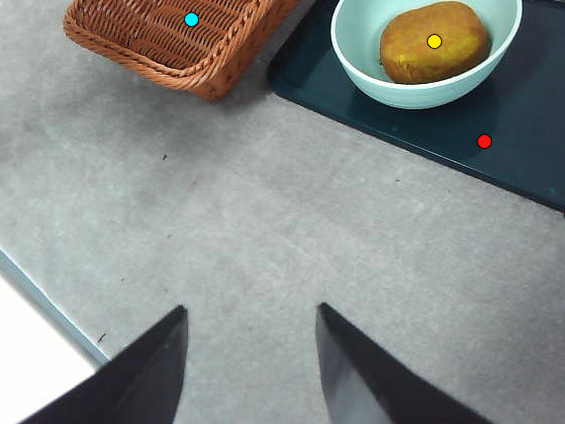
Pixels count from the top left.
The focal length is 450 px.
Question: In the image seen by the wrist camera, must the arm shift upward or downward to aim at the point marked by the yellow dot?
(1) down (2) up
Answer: 2

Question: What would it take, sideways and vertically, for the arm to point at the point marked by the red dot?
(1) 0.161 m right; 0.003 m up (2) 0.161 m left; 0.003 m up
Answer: 1

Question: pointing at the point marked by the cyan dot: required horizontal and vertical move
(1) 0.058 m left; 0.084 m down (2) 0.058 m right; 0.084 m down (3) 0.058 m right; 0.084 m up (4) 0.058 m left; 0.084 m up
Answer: 4

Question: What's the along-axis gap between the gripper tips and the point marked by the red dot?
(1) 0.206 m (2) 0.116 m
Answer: 1

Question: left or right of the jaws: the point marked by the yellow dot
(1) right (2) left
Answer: 1

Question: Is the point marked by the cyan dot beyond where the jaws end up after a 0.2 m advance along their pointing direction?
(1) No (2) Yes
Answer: 2

